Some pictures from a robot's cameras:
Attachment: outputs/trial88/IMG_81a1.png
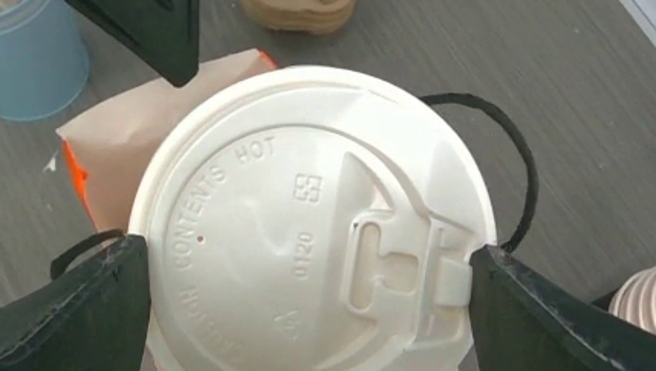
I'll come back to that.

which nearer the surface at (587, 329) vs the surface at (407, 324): the surface at (587, 329)
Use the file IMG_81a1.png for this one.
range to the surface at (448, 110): 64 cm
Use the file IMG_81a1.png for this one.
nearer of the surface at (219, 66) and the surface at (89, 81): the surface at (219, 66)
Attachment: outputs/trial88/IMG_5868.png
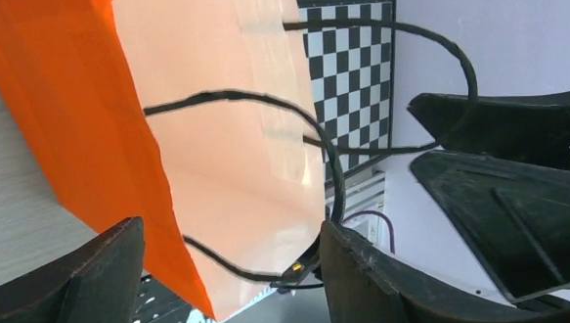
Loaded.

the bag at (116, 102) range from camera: 20 cm
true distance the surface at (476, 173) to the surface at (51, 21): 22 cm
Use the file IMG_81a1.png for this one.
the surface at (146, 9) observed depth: 26 cm
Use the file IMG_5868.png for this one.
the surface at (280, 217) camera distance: 32 cm
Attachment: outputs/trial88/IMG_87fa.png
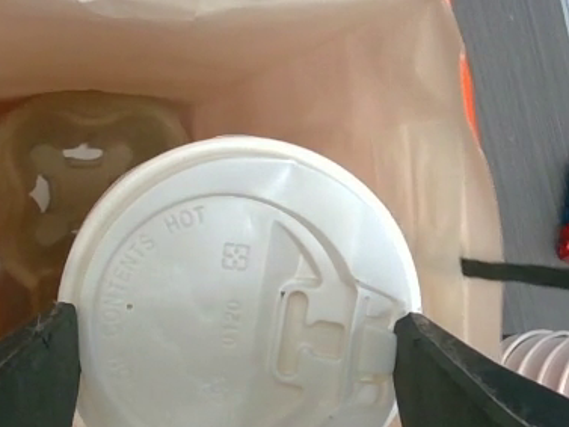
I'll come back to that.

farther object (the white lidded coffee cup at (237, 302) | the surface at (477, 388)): the white lidded coffee cup at (237, 302)
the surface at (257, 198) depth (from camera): 15 cm
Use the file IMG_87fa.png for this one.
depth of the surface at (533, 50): 61 cm
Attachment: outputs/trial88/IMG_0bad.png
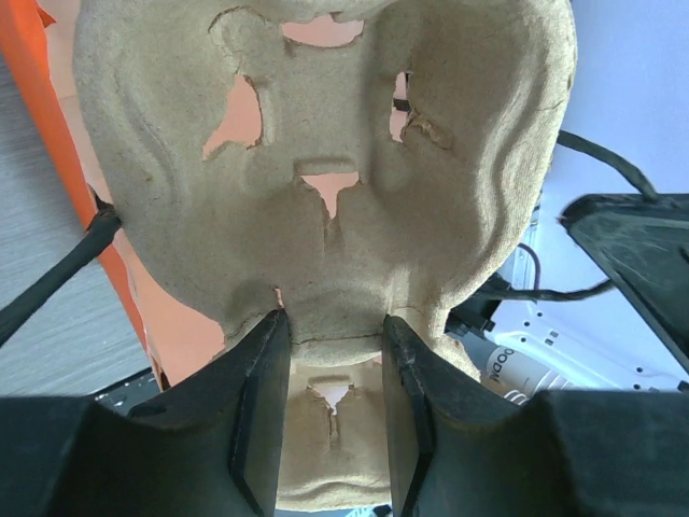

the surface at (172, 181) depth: 11 cm
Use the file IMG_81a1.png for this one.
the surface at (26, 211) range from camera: 55 cm
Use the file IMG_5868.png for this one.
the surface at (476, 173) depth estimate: 19 cm
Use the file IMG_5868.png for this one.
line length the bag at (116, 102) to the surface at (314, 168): 14 cm
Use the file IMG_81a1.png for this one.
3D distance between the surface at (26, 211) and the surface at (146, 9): 36 cm
